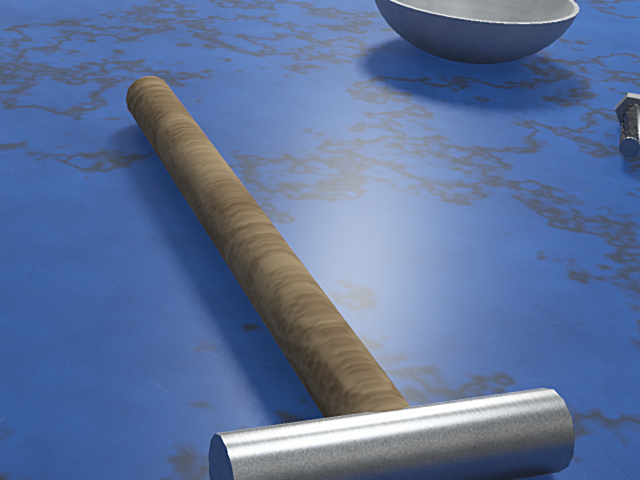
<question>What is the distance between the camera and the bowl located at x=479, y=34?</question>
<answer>approximately 74.1 centimetres</answer>
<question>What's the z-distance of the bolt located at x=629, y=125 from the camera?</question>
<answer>approximately 65.4 centimetres</answer>
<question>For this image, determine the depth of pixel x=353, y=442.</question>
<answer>approximately 33.8 centimetres</answer>
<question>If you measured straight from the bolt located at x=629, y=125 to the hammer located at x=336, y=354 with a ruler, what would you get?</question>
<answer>approximately 33.5 centimetres</answer>
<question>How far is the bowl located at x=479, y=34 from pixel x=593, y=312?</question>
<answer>approximately 30.7 centimetres</answer>
